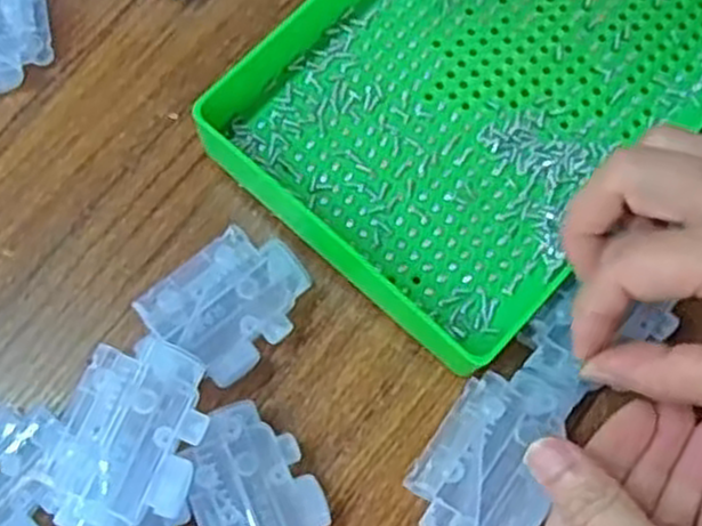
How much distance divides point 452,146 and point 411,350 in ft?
0.280

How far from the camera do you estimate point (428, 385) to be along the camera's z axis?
0.345m

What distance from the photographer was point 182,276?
323 mm

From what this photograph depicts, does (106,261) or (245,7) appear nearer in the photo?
(106,261)

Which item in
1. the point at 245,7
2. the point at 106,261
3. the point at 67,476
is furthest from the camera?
the point at 245,7

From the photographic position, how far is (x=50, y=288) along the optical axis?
34.4 cm

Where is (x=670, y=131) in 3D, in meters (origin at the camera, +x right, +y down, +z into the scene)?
(0.105, -0.043, 0.301)

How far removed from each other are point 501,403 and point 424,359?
0.042 metres

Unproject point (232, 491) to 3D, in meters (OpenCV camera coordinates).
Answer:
(-0.042, 0.082, 0.303)

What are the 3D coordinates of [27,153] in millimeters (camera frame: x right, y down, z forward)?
(-138, -47, 363)

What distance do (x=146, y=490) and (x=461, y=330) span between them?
0.441 ft

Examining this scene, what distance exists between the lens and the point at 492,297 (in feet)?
1.133

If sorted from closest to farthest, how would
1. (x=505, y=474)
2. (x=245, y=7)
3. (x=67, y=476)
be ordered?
(x=67, y=476) < (x=505, y=474) < (x=245, y=7)

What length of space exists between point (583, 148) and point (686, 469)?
5.18 inches

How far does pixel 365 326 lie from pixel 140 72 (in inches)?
5.92

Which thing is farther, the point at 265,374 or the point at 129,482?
the point at 265,374

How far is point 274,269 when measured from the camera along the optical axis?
0.328m

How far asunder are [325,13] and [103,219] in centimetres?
12.8

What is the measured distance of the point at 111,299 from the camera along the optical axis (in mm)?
343

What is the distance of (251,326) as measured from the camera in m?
0.329

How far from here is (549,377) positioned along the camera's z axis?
32.5 centimetres

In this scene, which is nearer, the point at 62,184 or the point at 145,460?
the point at 145,460

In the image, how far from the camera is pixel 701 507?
31.1 cm
